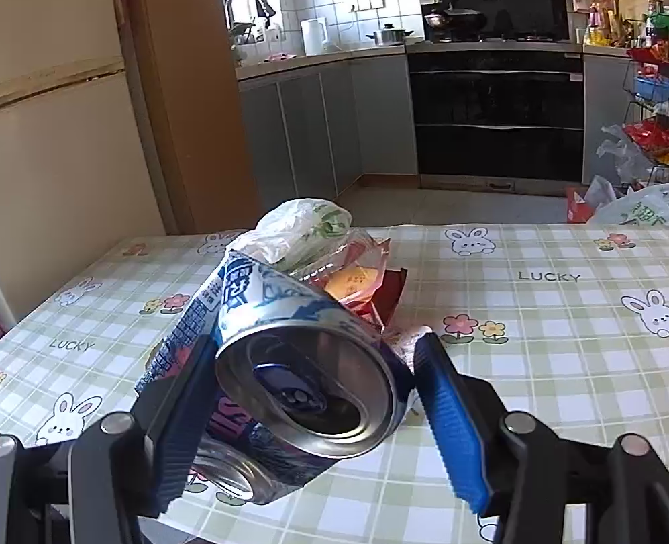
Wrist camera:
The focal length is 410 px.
which is deeper the crushed blue-and-white aluminium can @ (x=304, y=382) or the green checked desk @ (x=586, y=348)
Reply in plain English.
In terms of distance to the camera, between the crushed blue-and-white aluminium can @ (x=304, y=382) and the green checked desk @ (x=586, y=348) the larger belongs to the green checked desk.
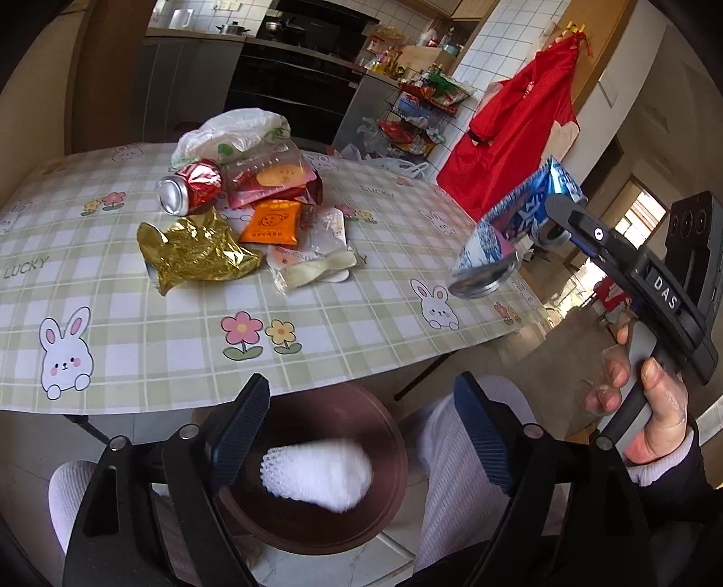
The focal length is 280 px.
which is deeper the spot at (x=520, y=165) or the round brown plastic bin @ (x=389, y=497)
Reply in plain English.
In terms of distance to the camera, between the spot at (x=520, y=165) and the round brown plastic bin @ (x=389, y=497) the larger belongs to the spot at (x=520, y=165).
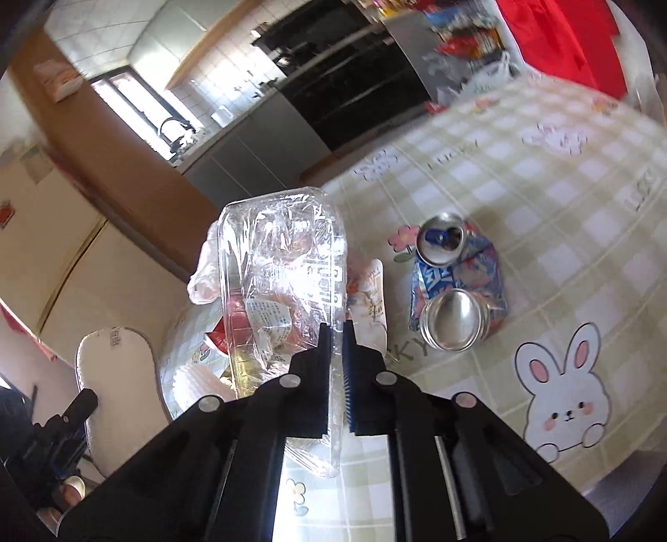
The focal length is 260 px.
which is deeper the crushed blue can @ (x=455, y=292) or the spot at (x=154, y=139)
Reply in plain English.
In terms of distance to the camera, between the crushed blue can @ (x=455, y=292) and the spot at (x=154, y=139) the larger belongs to the spot at (x=154, y=139).
